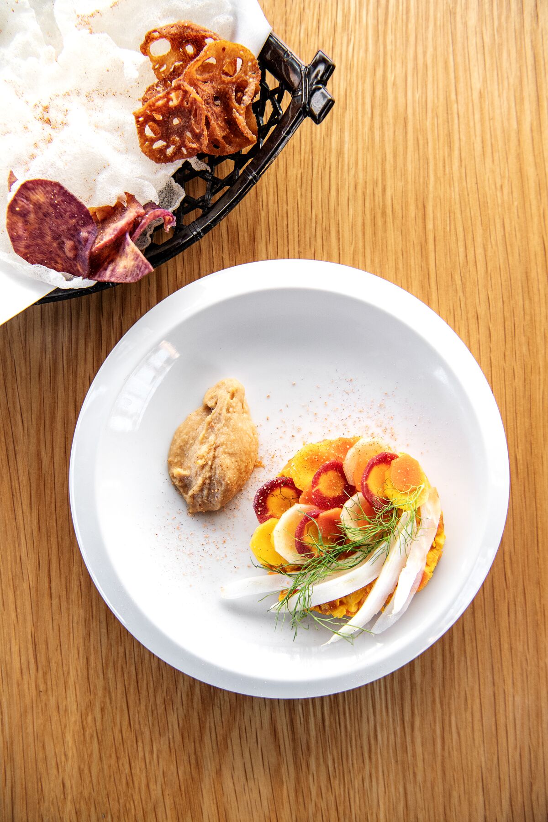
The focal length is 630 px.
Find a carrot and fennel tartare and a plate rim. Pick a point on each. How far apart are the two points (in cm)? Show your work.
Carrot and fennel tartare: at (345, 536), depth ≈ 39.4 cm
Plate rim: at (329, 284), depth ≈ 40.3 cm
Difference in the image plane ≈ 15.8 cm
Depth difference = 40.3 − 39.4 = 0.9 cm
Distance = √(difference in the image plane² + depth difference²) = √(15.8² + 0.9²) = 15.8 cm
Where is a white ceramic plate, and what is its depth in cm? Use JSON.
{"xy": [293, 401], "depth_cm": 42.9}
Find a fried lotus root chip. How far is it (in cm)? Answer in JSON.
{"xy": [226, 94], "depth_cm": 35.5}
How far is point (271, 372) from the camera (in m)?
0.428
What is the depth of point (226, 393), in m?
0.409
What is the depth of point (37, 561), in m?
0.433
